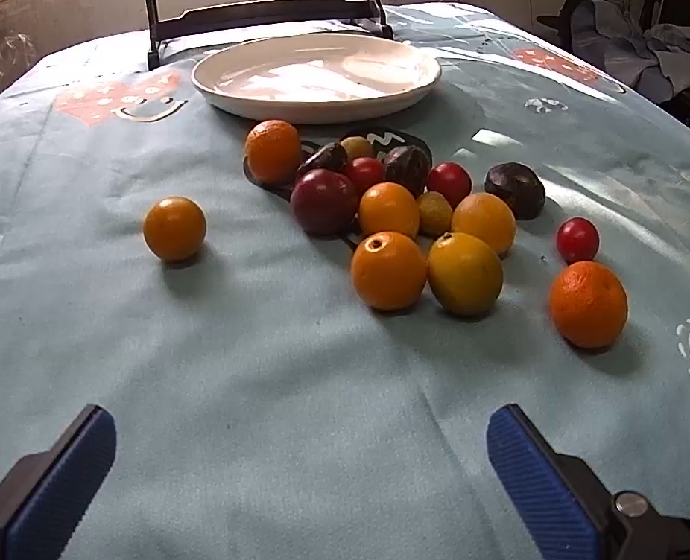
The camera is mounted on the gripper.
Which one is less deep in the scene, the surface at x=273, y=513 or the surface at x=299, y=159?
1: the surface at x=299, y=159 2: the surface at x=273, y=513
2: the surface at x=273, y=513
From this vantage point, how far off is the surface at x=331, y=174?
1: 26.5 cm 2: 38.1 cm
1: 26.5 cm
Estimate the distance from the camera to the surface at x=337, y=375.
1: 38.9 cm 2: 20.1 cm
2: 20.1 cm
